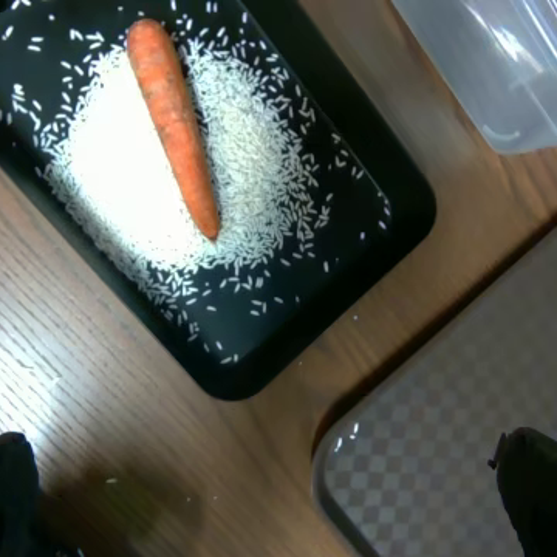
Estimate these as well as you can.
As the wrist camera sees it, which direction, right or left, brings the gripper toward contact with the orange carrot?
Answer: Left.
If the camera had to face the orange carrot squarely, which way would it rotate, left or right?
Answer: Left.
